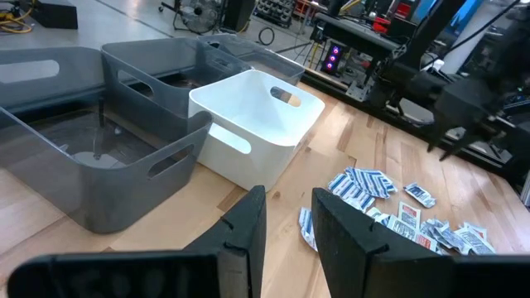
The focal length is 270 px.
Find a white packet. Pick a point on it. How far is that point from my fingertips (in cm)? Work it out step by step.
Where the fingertips would meet: pixel (292, 198), depth ≈ 11.0 cm
White packet: pixel (409, 214), depth ≈ 40.0 cm
Ahead = object depth − fingertip depth = 40.0 − 11.0 = 29.0 cm
Right of the fingertips ≈ 20.3 cm
Down from the fingertips ≈ 7.6 cm
Total distance = √(ahead² + right² + down²) = √(29.0² + 20.3² + 7.6²) = 36.2 cm
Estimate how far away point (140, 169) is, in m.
0.21
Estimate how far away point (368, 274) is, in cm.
6.0
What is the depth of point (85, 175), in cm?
18.8
